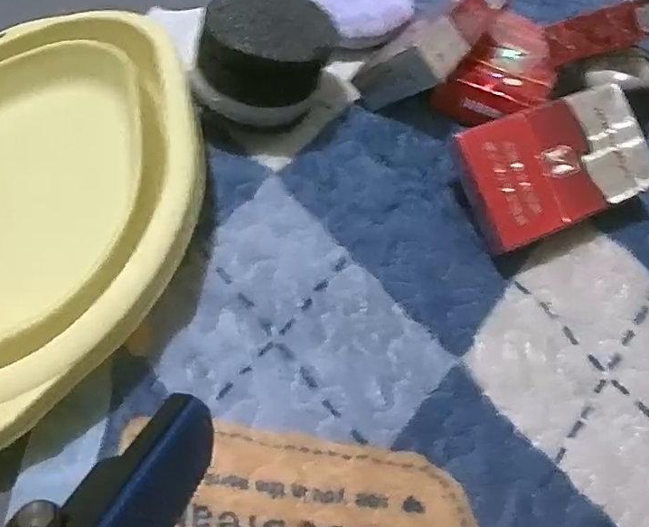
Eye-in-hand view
Point to a large red carton. (556, 168)
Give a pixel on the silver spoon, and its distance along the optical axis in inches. I don't see the silver spoon anywhere in the frame.
Estimate the camera's range to the rug seen at (360, 277). (in inches) Approx. 9.8 inches.
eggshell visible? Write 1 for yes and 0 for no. 0
